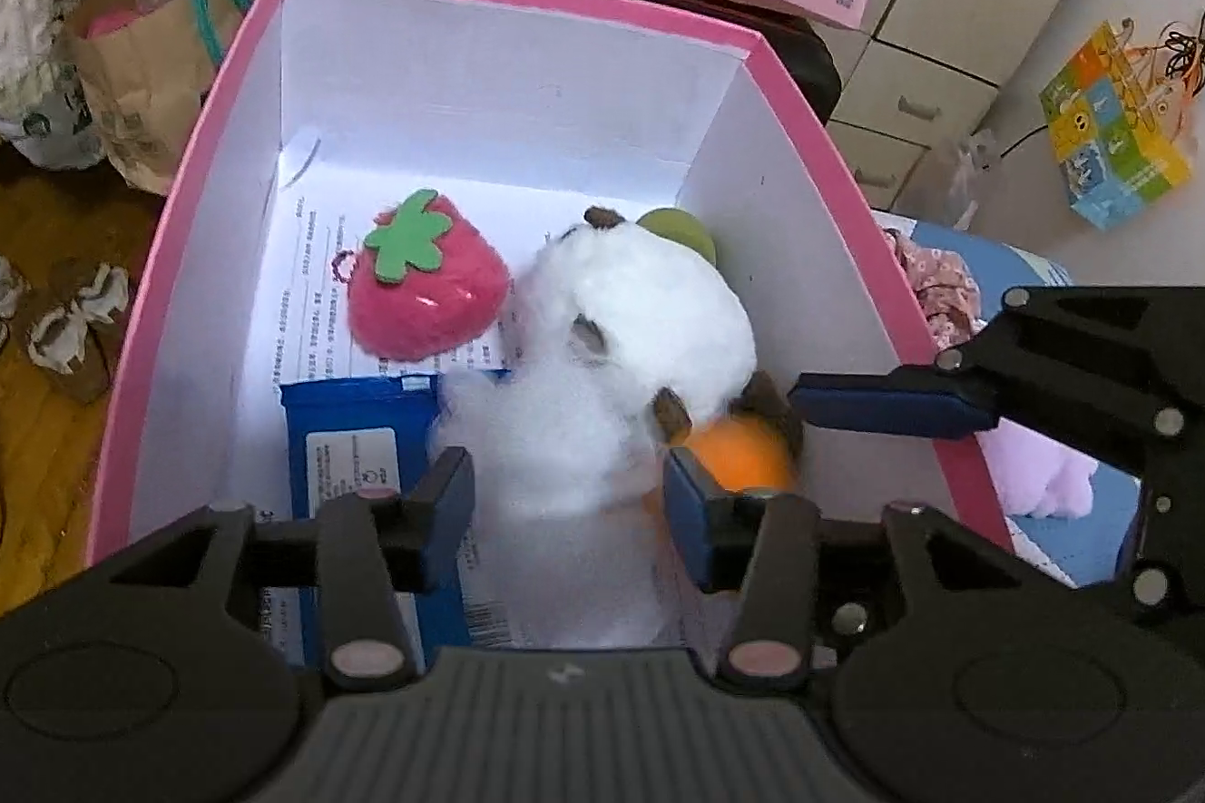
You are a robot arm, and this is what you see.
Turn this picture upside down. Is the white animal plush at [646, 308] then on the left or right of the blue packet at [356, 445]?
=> Left.
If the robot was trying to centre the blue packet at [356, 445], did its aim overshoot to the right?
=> Yes.
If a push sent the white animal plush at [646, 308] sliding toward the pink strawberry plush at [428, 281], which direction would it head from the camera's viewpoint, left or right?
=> Left.
